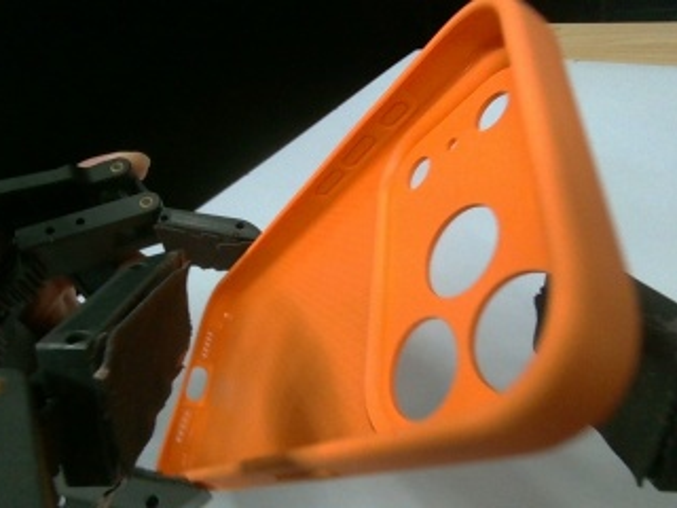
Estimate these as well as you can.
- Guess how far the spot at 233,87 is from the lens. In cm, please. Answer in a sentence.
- The distance from the camera to the spot at 233,87 is 97.7 cm.
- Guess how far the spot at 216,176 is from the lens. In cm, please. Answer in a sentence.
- The distance from the camera to the spot at 216,176 is 101.1 cm.
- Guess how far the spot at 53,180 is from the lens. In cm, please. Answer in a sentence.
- The distance from the camera to the spot at 53,180 is 14.6 cm.
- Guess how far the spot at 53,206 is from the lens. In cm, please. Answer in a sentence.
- The distance from the camera to the spot at 53,206 is 14.8 cm.
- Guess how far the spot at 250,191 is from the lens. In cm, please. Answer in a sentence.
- The distance from the camera to the spot at 250,191 is 45.2 cm.
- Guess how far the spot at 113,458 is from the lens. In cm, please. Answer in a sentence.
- The distance from the camera to the spot at 113,458 is 8.2 cm.
